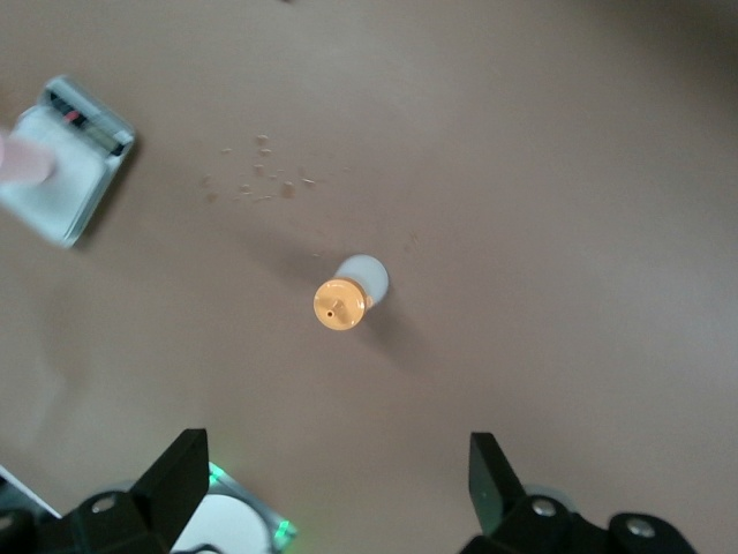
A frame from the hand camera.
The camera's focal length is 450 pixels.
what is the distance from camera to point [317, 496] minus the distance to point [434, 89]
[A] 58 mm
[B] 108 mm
[B]
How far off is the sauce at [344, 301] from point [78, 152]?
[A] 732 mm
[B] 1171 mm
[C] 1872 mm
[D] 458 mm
[D]
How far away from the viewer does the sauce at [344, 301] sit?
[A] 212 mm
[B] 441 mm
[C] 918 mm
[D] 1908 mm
[B]
